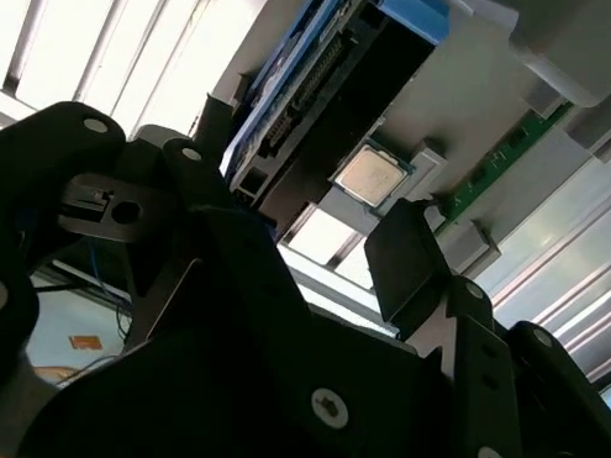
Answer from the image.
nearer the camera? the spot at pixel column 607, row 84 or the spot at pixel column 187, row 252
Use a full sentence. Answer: Of the spot at pixel column 607, row 84 and the spot at pixel column 187, row 252, the shallower in depth is the spot at pixel column 187, row 252.
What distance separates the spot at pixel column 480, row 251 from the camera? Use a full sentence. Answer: Along the camera's viewing axis, the spot at pixel column 480, row 251 is 30.8 cm out.
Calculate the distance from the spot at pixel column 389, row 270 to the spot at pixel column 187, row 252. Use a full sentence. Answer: The direct distance between the spot at pixel column 389, row 270 and the spot at pixel column 187, row 252 works out to 7.4 cm.
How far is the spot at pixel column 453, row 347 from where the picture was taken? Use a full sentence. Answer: Looking through the camera, the spot at pixel column 453, row 347 is about 9.5 cm away.
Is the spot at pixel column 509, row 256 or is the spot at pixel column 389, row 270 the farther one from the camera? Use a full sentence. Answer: In terms of distance to the camera, between the spot at pixel column 509, row 256 and the spot at pixel column 389, row 270 the larger belongs to the spot at pixel column 509, row 256.
